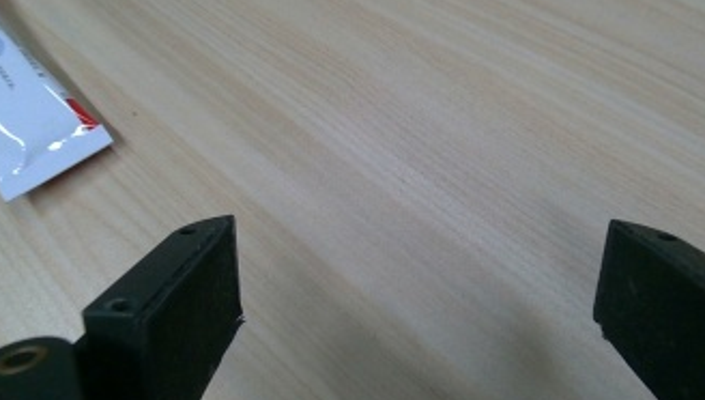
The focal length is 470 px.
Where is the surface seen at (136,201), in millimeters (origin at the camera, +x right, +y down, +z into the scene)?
(-66, 0, 146)

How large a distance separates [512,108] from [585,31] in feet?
0.14

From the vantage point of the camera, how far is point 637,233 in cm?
8.2

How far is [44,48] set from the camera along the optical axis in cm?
17.6

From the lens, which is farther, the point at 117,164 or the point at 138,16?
the point at 138,16

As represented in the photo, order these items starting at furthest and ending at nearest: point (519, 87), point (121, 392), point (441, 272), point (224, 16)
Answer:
point (224, 16)
point (519, 87)
point (441, 272)
point (121, 392)

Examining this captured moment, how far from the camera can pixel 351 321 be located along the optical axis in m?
0.12

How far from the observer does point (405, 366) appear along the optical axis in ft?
0.39

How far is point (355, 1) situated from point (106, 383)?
0.15 m

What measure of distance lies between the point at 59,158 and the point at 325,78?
8.7 cm

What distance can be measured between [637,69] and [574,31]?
2.4 centimetres

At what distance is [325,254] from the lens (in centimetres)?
13.3

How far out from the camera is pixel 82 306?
13.4 cm

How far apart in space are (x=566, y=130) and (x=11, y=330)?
6.77 inches

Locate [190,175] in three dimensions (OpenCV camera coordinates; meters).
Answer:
(-0.050, -0.008, 0.148)

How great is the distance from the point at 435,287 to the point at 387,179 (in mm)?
35

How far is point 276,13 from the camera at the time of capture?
17.2 cm

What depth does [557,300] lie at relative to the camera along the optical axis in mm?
122

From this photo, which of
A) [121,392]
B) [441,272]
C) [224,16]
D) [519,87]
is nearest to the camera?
[121,392]

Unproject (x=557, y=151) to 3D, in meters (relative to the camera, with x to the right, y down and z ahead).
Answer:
(0.062, -0.015, 0.139)

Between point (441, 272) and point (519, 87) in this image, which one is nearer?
point (441, 272)

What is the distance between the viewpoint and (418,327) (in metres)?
0.12

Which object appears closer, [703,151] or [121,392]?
[121,392]
